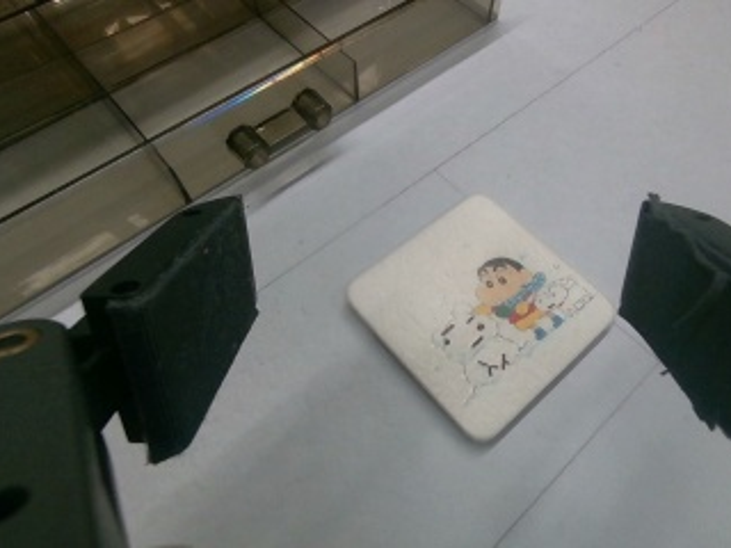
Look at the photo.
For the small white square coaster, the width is 5.7 centimeters.
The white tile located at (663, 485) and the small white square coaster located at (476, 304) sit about 6.5 centimeters from each other.
